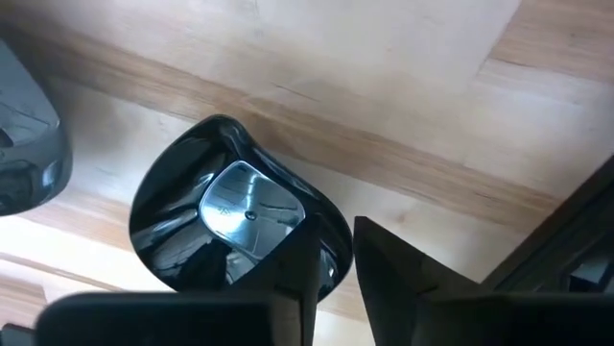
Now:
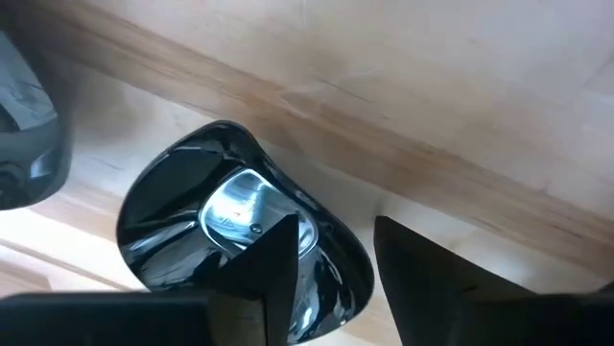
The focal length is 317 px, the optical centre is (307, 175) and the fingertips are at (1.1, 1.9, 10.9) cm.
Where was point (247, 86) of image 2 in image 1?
[219, 94]
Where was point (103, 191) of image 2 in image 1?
[97, 196]
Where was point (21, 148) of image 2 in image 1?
[30, 156]
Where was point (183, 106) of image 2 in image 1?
[167, 114]
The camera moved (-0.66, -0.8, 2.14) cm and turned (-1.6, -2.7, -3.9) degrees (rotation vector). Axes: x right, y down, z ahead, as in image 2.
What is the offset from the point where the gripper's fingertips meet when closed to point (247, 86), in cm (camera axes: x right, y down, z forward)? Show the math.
Same point in image 1: (219, 94)
Lens distortion: small
Corrected for the turn = (219, 94) rotated by (1.6, 2.7, 3.9) degrees = (240, 80)
Parallax in x = 240 - 247 = -7 px, too small to triangulate
Estimated depth ~ 9.3 cm
Right of the camera = (x - centre x) * depth / focal length = (247 - 307) * 9.3 / 317 = -1.8 cm
Down from the camera = (y - centre y) * depth / focal length = (86 - 175) * 9.3 / 317 = -2.6 cm
Offset = (right, down, depth) - fingertips = (-1.8, -2.6, 9.3) - (1.1, 1.9, 10.9) = (-2.9, -4.5, -1.6) cm
Between the fingers? no
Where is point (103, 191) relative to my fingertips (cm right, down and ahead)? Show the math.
Same point in image 1: (97, 196)
Lens distortion: small
Corrected for the turn = (97, 196) rotated by (1.6, 2.7, 3.9) degrees = (117, 173)
Parallax in y = 173 - 191 = -18 px
Pixels from centre = 173 - 175 = -2 px
Depth = (focal length * move down - pixels from centre * move ahead) / parallax = (317 * (-0.8) - (-2) * 2.14) / (-18) = (-253.6 - (-4.28)) / (-18) = -249.32 / (-18) = 13.9 cm
Right of the camera ~ -9.1 cm
Down from the camera ~ 0.7 cm
Offset = (right, down, depth) - fingertips = (-9.1, 0.7, 13.9) - (1.1, 1.9, 10.9) = (-10.2, -1.2, 3.0) cm
Between the fingers? no
